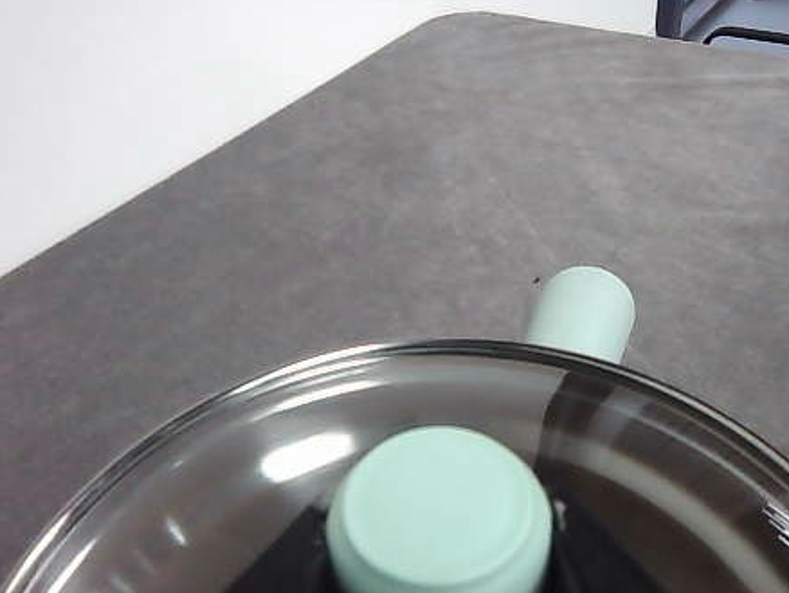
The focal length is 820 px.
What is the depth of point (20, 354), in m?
0.435
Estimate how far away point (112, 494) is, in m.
0.166
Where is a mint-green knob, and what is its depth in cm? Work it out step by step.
Location: (440, 516)
Edges: (328, 538), (550, 538)
Size in the image = 550 − 328 = 222 px
Physical size ≈ 2.7 cm
Distance = focal length × physical size / size in the image = 820 × 2.7 / 222 = 10.0 cm
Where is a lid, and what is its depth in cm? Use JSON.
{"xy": [728, 527], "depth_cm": 17.1}
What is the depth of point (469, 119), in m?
0.620
